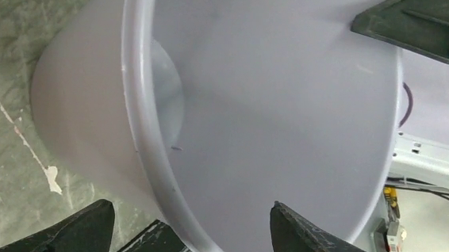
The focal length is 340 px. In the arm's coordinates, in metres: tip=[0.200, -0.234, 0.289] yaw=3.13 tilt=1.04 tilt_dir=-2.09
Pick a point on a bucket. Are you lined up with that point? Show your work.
Bucket: pixel (216, 97)
Spot straight below the gripper: (184, 205)
Error right in the picture ~ 0.153 m
Error up in the picture ~ 0.085 m
Picture right, in the arm's axes = (cos(yaw), sin(yaw)) = (cos(3.13), sin(3.13)) = (-1.000, 0.012)
Picture up, in the arm's axes = (-sin(yaw), cos(yaw)) = (-0.012, -1.000)
Move = error right * picture right + error up * picture up = 0.153 * (-1.000, 0.012) + 0.085 * (-0.012, -1.000) = (-0.154, -0.083) m
Goal = tip + move = (0.200, -0.234) + (-0.154, -0.083) = (0.046, -0.317) m
Length of the move = sqrt((-0.154)**2 + (-0.083)**2) = 0.175 m
Lined up (within 0.02 m)? 0.175 >= 0.02, so no
